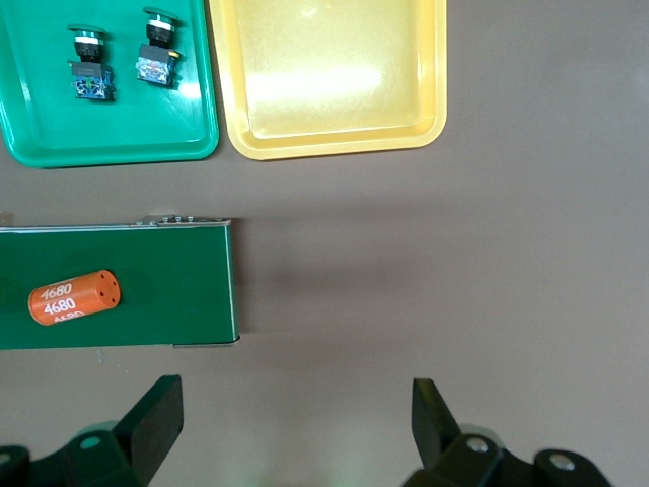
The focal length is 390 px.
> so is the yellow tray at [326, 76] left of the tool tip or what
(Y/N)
N
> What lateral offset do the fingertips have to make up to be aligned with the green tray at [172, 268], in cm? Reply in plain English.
The off-center distance of the green tray at [172, 268] from the gripper centerline is 17.0 centimeters to the left.
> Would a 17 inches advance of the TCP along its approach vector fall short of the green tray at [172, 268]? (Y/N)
N
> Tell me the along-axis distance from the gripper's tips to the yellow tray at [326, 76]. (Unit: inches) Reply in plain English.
Depth-wise, along the approach, the yellow tray at [326, 76] lies in front of the fingers by 13.5 inches.
